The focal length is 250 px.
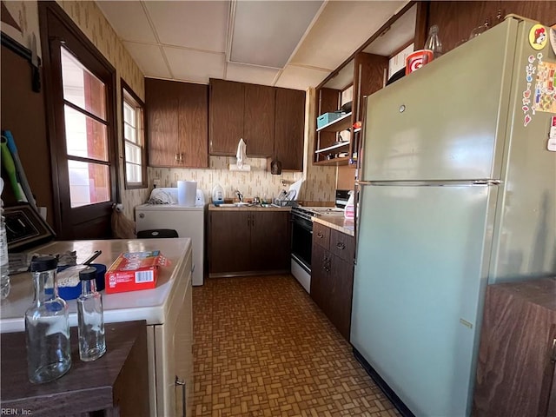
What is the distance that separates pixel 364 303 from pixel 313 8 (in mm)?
1941

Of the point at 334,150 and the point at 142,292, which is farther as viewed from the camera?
the point at 334,150

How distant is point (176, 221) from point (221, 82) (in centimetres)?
175

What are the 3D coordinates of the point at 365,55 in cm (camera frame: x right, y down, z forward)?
(78, -136, 225)

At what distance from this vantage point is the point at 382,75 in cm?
230

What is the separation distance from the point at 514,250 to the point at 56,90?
7.46 ft

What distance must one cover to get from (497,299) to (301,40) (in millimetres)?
2092

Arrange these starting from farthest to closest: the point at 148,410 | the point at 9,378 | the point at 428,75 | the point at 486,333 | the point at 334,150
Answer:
the point at 334,150
the point at 428,75
the point at 486,333
the point at 148,410
the point at 9,378

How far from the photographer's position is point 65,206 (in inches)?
58.0

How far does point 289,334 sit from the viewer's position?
199 centimetres

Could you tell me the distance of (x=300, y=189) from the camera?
130 inches

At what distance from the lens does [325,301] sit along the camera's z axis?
7.08 feet

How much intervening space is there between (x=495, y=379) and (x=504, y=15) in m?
1.61

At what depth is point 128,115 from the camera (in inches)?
108

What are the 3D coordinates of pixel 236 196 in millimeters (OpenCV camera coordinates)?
(-569, -162, 3488)

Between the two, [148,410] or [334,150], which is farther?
[334,150]

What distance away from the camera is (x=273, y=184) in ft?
12.0

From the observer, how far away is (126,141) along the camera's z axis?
8.50 feet

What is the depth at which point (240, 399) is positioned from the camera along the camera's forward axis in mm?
1387

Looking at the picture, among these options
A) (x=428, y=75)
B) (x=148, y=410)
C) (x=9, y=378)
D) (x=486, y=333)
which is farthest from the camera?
(x=428, y=75)

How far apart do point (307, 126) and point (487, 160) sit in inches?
103

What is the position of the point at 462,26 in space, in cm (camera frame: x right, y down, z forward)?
(105, -103, 144)

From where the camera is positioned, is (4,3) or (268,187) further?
(268,187)
